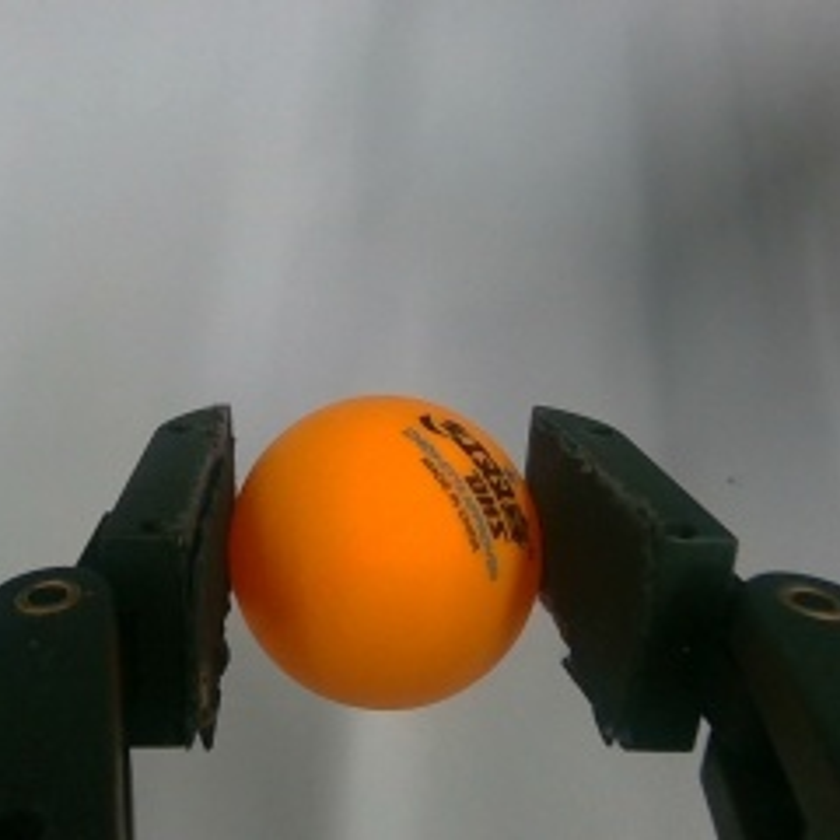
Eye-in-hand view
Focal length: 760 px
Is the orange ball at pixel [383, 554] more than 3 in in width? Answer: no
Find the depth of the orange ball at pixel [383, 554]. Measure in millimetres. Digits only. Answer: 73
